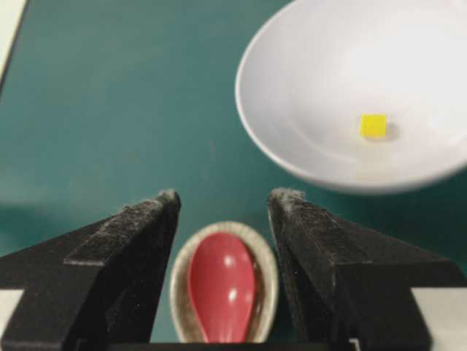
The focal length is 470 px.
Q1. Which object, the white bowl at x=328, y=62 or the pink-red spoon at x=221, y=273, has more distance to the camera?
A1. The white bowl.

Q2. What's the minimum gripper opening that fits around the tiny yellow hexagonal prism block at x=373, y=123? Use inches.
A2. 0.6 in.

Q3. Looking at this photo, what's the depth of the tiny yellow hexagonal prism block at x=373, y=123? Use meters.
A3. 0.294 m.

